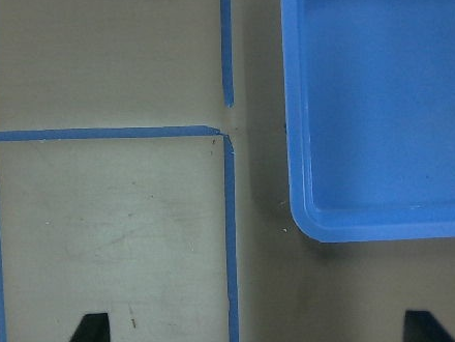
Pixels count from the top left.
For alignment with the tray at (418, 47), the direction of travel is right.
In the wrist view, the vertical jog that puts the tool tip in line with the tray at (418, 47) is 117mm up.
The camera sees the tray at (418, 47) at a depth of 464mm.
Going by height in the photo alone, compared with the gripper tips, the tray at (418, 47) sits higher.
